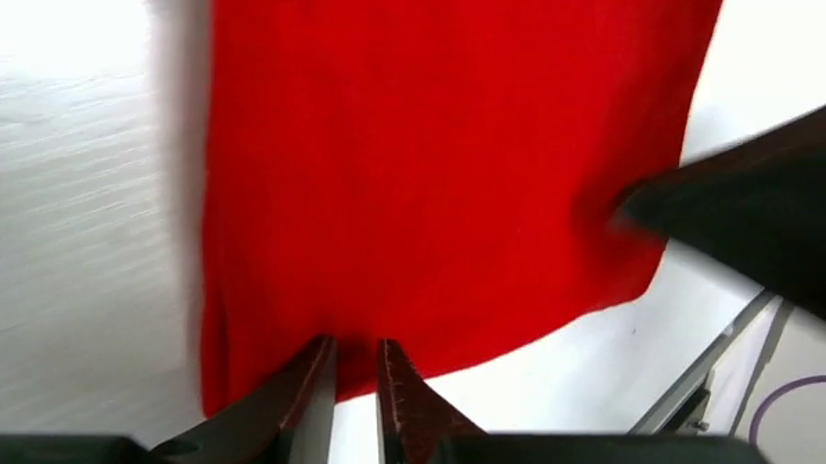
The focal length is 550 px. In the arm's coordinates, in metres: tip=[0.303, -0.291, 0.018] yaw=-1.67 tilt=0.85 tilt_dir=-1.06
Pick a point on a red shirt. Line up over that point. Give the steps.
Red shirt: at (452, 146)
Where the gripper would land: (326, 334)
Gap right in the image: about 0.045 m
Gap up in the image: about 0.049 m
Image right, in the arm's axes = (cos(yaw), sin(yaw)) = (cos(-1.67), sin(-1.67)) = (-0.099, -0.995)
Image up, in the arm's axes = (-sin(yaw), cos(yaw)) = (0.995, -0.099)
Move = gap right * image right + gap up * image up = 0.045 * (-0.099, -0.995) + 0.049 * (0.995, -0.099) = (0.044, -0.050) m
Goal = tip + move = (0.303, -0.291) + (0.044, -0.050) = (0.347, -0.341) m
Distance to move = sqrt(0.044^2 + (-0.050)^2) = 0.067 m
Lined up to begin with (within 0.02 m)? 0.067 >= 0.02, so no
